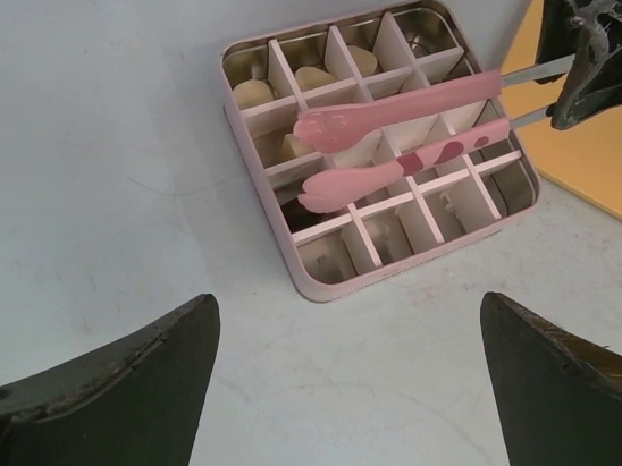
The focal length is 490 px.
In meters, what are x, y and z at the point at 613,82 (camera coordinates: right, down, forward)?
(0.148, -0.074, 0.226)

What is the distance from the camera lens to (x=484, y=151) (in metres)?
0.382

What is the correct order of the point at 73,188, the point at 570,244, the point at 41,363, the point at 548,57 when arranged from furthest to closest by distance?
the point at 570,244 > the point at 73,188 > the point at 41,363 > the point at 548,57

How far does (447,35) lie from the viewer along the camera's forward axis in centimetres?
37.8

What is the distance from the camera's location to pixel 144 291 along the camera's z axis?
13.40 inches

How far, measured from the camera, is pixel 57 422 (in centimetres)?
7.1

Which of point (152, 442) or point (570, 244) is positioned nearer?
point (152, 442)

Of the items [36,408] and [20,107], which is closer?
[36,408]

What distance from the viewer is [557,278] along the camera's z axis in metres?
0.373

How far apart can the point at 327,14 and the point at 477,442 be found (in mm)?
363

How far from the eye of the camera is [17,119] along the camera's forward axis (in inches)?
14.47

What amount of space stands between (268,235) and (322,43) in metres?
0.149

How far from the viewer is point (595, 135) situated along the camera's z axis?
414 mm

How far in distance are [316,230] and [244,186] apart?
0.084 meters

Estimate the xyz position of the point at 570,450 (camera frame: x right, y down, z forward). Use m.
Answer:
(0.047, 0.040, 0.083)

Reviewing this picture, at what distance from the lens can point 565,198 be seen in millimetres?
394

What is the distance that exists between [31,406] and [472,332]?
329 mm

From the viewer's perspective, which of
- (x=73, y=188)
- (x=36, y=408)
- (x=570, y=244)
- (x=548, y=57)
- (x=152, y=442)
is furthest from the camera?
(x=570, y=244)

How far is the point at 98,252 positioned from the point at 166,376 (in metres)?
0.262

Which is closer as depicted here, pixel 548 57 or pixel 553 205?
pixel 548 57

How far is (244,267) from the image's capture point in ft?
1.153

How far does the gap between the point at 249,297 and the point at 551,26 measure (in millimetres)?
247

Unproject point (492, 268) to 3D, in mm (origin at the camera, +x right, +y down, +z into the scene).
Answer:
(142, 28, 370)
